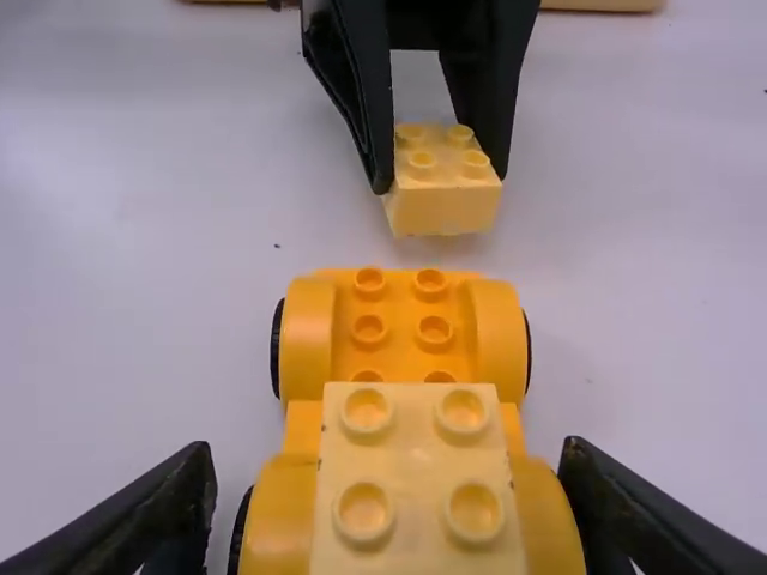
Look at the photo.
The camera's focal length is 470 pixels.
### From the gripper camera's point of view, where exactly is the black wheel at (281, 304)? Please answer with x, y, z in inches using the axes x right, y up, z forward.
(-1.0, -0.1, 4.5)

